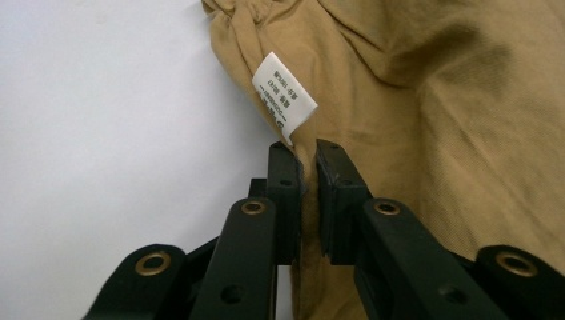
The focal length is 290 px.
Who's farther from the camera here, the point at (459, 267) or the point at (119, 163)?
Answer: point at (119, 163)
Of the two, the point at (135, 150) and the point at (237, 258), which is closest to the camera?
Answer: point at (237, 258)
what is distance of the point at (232, 107) to the camera
[centimeters] Number only.
Answer: 14.3
Has the point at (327, 94) got more than 30 centimeters of space between it and the camera? (Y/N)
Answer: N
Compute the depth of the point at (79, 220) in camera coordinates. [centimeters] Number only.
Answer: 11.8
how far away is the point at (232, 107) from the point at (135, 150)
[centimeters] Number only.
Answer: 4.9
Please compute the straight-line distance between the point at (79, 220) and the point at (119, 163). [centimeters] Number only.
Answer: 2.8
